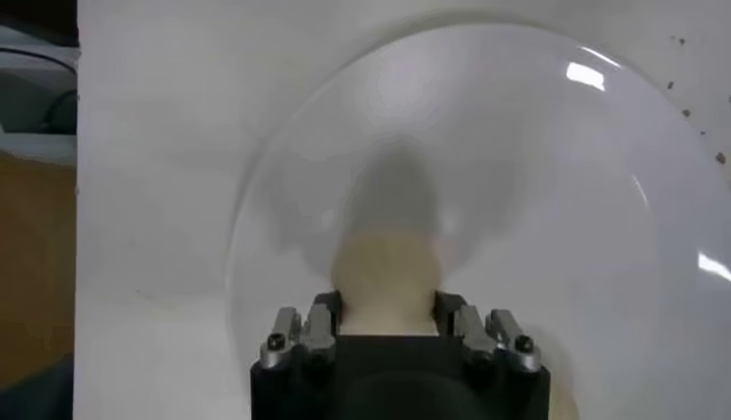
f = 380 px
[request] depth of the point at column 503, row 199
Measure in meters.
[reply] Close to 0.247 m.
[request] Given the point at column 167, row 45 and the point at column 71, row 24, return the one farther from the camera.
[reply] The point at column 71, row 24.
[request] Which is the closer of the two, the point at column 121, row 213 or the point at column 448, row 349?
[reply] The point at column 448, row 349 is closer.
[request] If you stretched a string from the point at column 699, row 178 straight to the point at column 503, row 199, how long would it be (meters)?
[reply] I'd say 0.127 m.
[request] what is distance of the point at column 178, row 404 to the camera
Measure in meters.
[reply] 0.242 m.
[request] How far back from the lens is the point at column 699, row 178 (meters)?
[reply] It's about 0.240 m away.
